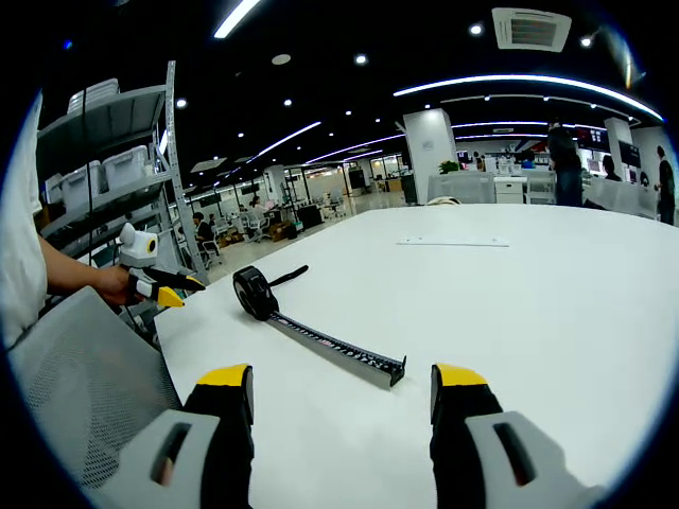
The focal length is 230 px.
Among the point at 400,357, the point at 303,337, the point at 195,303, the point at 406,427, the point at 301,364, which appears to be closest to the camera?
the point at 406,427

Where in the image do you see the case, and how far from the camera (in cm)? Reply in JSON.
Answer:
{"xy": [255, 290], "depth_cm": 34.5}

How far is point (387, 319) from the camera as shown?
0.951ft

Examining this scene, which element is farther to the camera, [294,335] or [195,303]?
[195,303]

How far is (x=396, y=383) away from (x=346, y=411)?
54mm

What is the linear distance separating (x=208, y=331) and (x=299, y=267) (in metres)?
0.29

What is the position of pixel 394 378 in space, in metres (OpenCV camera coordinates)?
(0.047, 0.106, 0.184)

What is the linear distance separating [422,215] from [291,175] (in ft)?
17.52

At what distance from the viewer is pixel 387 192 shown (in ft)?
17.70

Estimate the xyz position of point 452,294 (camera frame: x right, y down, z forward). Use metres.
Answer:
(0.164, 0.047, 0.306)

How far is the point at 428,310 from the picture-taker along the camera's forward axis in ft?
0.94

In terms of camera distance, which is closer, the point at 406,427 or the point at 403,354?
the point at 406,427

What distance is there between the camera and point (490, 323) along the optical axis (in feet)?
0.73

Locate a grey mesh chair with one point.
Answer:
(74, 372)

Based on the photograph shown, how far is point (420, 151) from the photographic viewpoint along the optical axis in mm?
4717

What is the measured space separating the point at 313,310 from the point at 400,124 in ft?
19.76

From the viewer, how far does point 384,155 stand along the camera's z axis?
5342 millimetres

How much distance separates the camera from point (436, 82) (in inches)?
105.47

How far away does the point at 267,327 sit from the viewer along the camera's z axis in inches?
13.09
